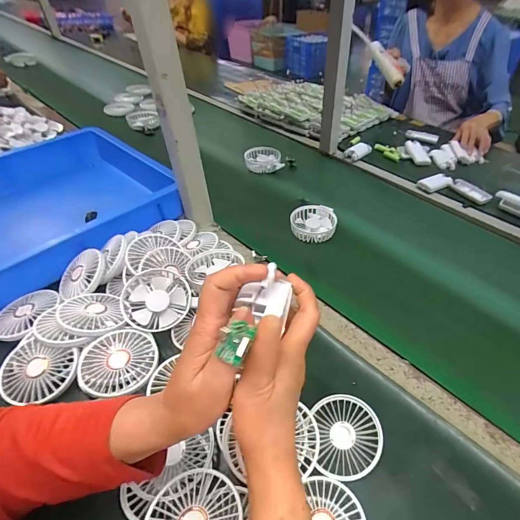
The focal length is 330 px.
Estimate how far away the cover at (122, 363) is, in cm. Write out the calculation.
Opposite edges: (78, 363), (158, 363)
True size ≈ 10.1 cm
Size in the image = 158 - 78 = 80 px
Distance = focal length · true size / size in the image = 330 · 10.1 / 80 = 41.7 cm
